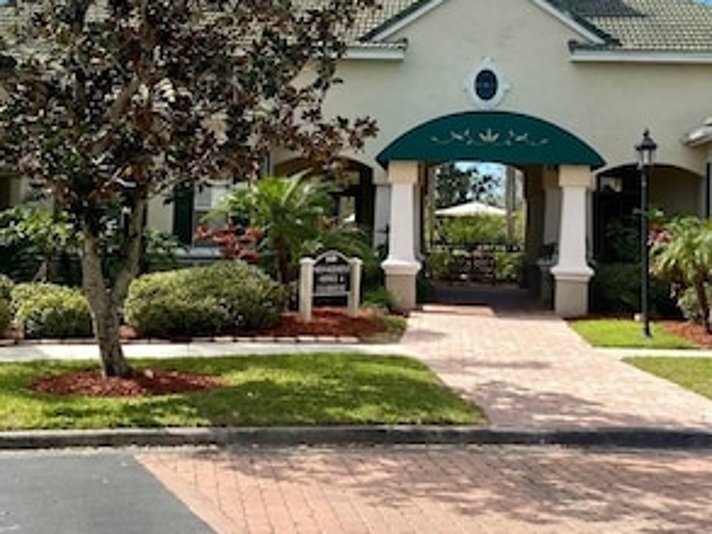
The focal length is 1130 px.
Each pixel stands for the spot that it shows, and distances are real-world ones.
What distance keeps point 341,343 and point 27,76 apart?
6.75 metres

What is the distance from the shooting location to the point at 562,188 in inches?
862

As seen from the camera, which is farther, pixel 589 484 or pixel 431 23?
pixel 431 23

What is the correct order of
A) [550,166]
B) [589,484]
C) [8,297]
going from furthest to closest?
[550,166]
[8,297]
[589,484]

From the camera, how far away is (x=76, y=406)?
10912 millimetres

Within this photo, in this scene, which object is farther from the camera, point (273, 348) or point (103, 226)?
point (273, 348)

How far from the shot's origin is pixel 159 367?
44.0ft

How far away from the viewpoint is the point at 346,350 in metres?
15.6

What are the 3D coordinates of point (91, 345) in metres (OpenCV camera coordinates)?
(-3.73, 1.10, 15.96)

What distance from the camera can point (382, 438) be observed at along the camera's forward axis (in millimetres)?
10495

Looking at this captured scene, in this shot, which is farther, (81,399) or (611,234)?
(611,234)

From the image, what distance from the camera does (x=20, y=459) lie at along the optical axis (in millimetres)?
9229

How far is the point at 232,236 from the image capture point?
19527 mm

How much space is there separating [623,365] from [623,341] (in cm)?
243

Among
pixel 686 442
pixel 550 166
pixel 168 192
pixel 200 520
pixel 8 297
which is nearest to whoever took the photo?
pixel 200 520

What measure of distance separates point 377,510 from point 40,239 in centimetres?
1311

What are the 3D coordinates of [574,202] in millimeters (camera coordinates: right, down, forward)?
(4173, -1247, 21622)

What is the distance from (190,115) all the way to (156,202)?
443 inches

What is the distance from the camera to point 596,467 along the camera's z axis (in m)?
9.85

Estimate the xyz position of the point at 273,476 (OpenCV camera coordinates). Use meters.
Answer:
(-0.65, 1.63, 9.01)

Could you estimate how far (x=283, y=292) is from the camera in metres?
18.1

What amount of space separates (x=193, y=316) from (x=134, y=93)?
550cm

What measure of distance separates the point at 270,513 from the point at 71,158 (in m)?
5.11
